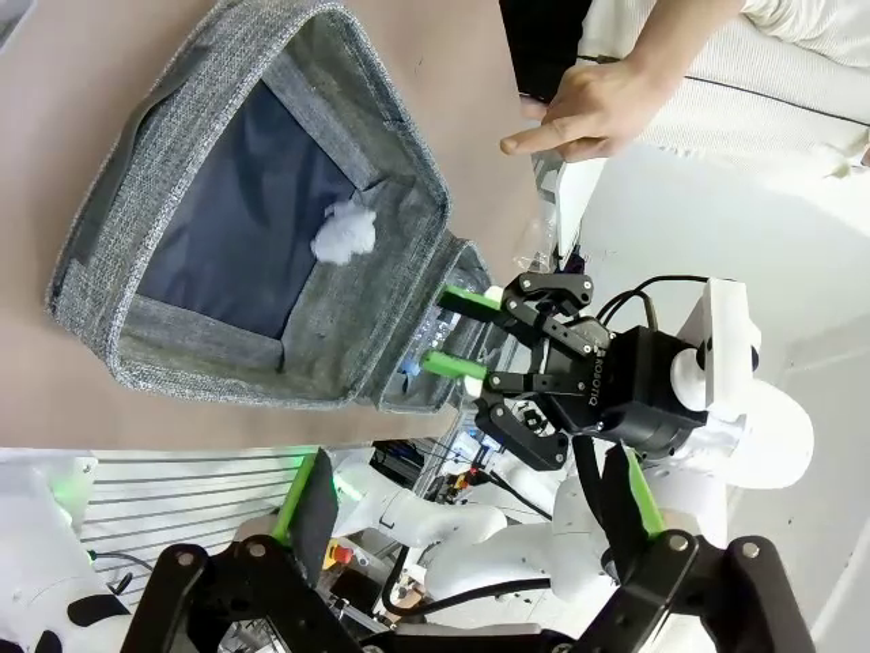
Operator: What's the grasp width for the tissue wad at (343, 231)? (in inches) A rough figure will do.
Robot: 2
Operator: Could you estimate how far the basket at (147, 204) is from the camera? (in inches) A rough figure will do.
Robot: 8
